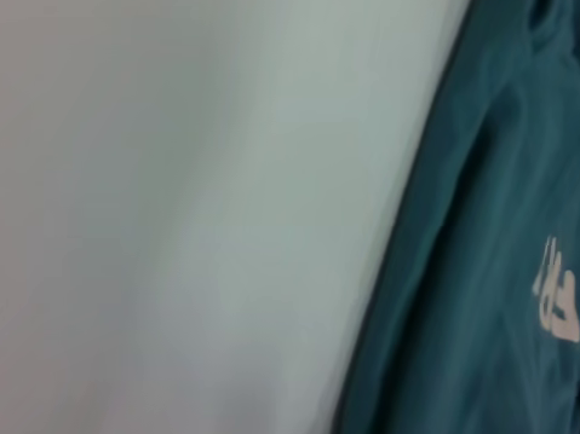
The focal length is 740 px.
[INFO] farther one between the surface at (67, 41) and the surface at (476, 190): surface at (476, 190)
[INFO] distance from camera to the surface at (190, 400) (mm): 150
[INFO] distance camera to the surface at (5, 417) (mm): 111
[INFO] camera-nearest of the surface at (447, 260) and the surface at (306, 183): surface at (306, 183)
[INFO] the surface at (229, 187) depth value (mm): 156
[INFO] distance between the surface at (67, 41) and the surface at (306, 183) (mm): 81
